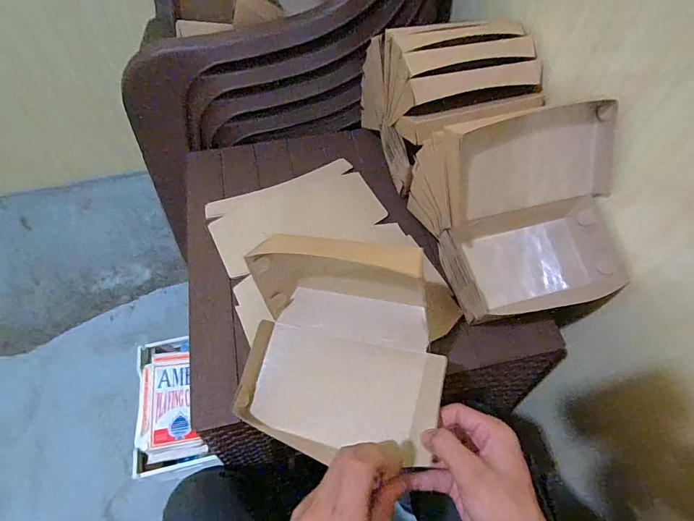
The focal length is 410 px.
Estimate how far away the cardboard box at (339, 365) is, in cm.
41.3
